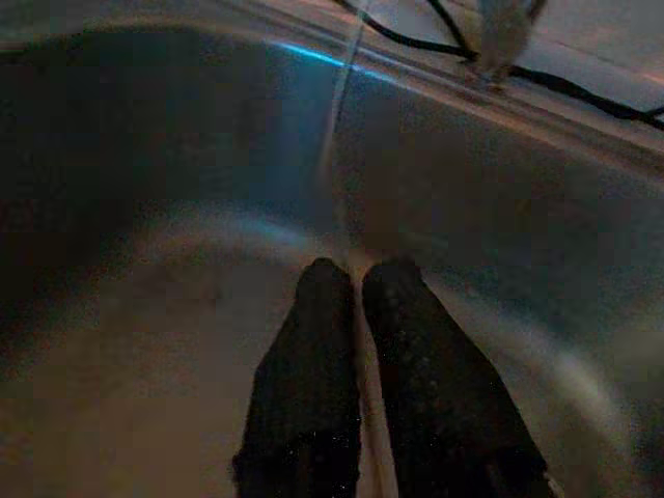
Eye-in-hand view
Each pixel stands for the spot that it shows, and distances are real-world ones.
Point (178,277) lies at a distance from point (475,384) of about 0.288 metres.
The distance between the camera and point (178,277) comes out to 0.316 metres.
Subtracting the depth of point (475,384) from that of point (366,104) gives 0.223 metres.
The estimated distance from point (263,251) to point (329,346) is 0.285 metres.
